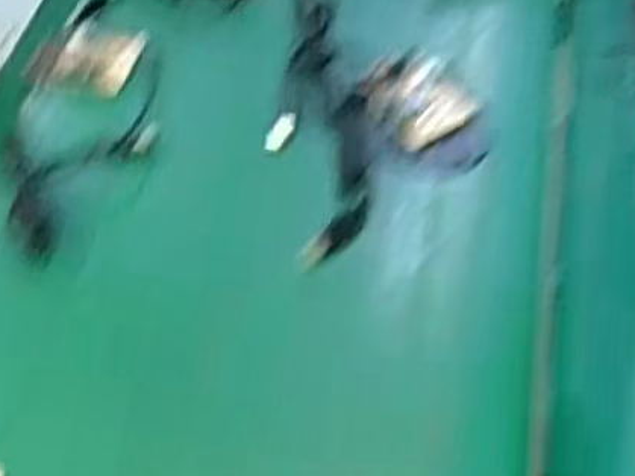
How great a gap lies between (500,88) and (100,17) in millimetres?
316

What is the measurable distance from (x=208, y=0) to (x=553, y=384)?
0.424 metres

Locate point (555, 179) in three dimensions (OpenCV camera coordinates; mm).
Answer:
(151, -37, 618)

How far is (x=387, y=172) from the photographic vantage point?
2.060ft

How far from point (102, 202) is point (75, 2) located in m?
0.228

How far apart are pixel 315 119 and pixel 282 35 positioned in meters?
0.113

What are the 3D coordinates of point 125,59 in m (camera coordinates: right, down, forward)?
(-0.144, -0.133, 0.727)

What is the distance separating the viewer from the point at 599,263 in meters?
0.566

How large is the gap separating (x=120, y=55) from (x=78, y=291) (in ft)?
0.730

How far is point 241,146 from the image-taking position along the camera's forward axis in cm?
65.5

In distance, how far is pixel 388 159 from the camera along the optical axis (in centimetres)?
63.3

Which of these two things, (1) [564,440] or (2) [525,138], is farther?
(2) [525,138]

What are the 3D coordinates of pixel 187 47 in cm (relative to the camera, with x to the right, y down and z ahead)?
(-9.8, -14.4, 73.5)

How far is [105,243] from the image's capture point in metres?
0.604

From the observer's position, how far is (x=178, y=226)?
61.1cm

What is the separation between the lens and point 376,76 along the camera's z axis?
683 millimetres

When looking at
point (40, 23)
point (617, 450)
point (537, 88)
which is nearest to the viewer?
point (617, 450)

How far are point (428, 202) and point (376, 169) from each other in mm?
41

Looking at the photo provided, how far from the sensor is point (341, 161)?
63.2cm

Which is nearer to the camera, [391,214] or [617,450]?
[617,450]

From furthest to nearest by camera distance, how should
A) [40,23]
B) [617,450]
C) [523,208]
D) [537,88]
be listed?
1. [40,23]
2. [537,88]
3. [523,208]
4. [617,450]

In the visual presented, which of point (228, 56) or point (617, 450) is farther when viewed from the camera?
point (228, 56)

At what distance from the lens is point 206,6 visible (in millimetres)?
767
